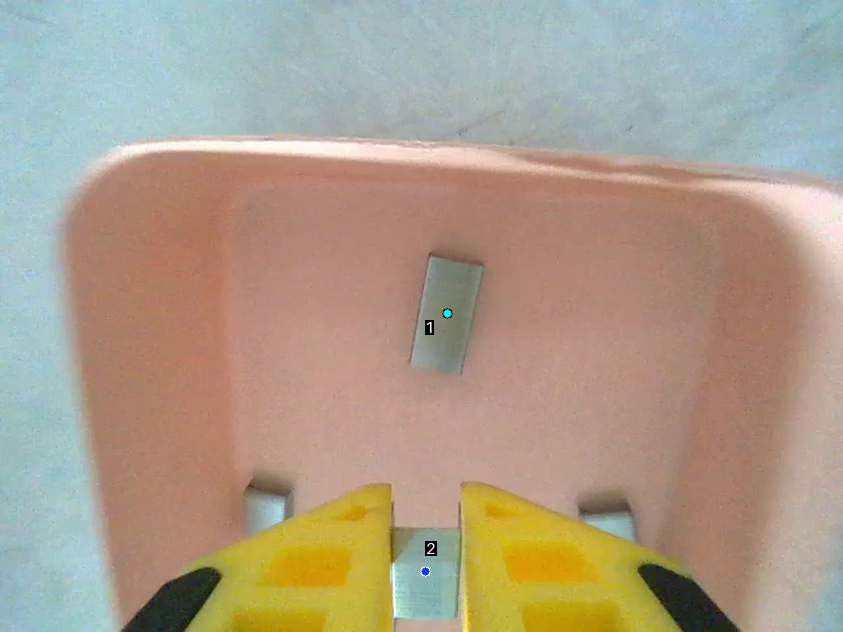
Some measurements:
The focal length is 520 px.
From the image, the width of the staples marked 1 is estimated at 1.2 centimeters.
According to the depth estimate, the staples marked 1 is 12.1 centimeters from the camera.
